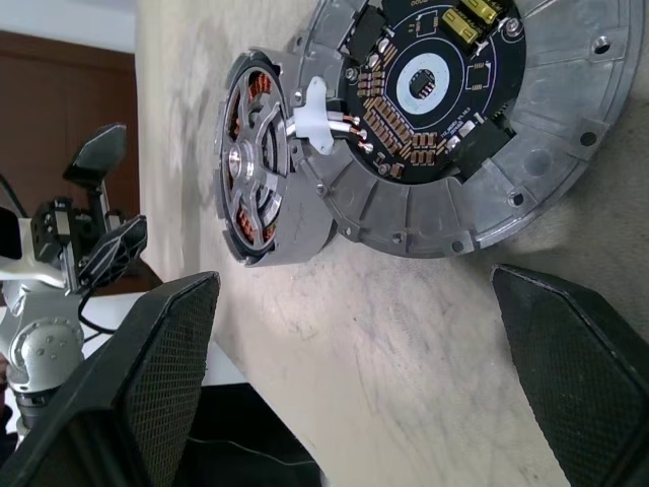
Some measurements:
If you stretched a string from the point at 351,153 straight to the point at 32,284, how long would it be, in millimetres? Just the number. 297
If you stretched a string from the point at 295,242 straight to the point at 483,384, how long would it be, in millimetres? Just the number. 86
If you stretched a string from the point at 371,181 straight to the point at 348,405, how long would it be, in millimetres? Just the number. 105
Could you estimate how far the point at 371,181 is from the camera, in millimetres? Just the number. 115
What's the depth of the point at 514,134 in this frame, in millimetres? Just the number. 87
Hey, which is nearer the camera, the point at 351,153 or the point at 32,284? point at 351,153
